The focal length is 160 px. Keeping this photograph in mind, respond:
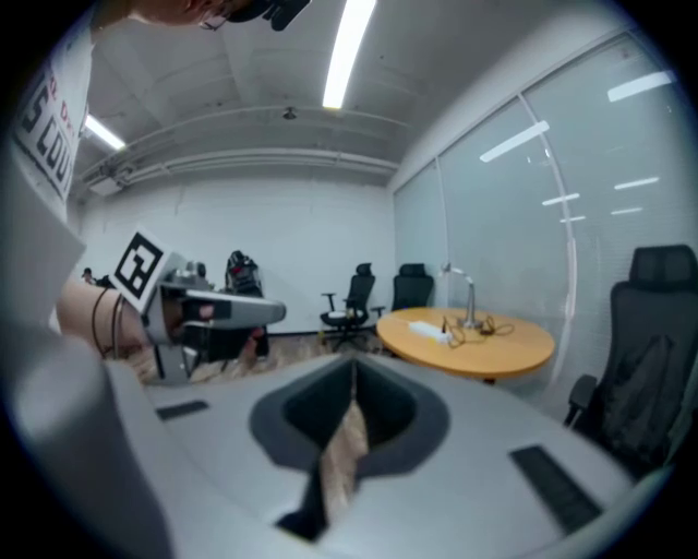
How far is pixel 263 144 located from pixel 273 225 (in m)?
1.415

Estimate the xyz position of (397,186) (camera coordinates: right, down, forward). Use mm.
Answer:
(726, -1441, 2433)

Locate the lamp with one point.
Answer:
(468, 292)

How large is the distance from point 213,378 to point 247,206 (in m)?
2.406

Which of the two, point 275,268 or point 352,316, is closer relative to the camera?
point 352,316

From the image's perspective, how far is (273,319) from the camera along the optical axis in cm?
16.3

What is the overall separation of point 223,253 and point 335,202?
6.579 ft

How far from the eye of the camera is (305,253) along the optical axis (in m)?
2.498

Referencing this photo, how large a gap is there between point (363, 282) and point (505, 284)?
164.5cm

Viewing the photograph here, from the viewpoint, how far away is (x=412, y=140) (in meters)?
1.902

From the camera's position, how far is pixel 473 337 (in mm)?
649

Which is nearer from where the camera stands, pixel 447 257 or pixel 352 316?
pixel 447 257

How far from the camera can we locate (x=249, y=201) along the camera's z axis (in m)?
2.271

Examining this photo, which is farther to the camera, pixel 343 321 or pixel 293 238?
pixel 293 238

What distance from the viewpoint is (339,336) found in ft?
8.087

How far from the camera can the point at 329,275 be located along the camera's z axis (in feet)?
8.472

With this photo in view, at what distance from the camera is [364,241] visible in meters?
2.705

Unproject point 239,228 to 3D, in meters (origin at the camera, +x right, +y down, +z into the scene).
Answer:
(-1.794, -0.727, 2.243)
